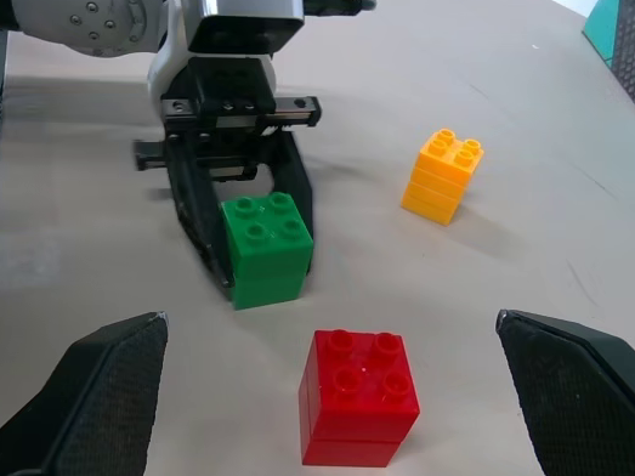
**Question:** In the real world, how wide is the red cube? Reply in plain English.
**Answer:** 0.040 meters wide.

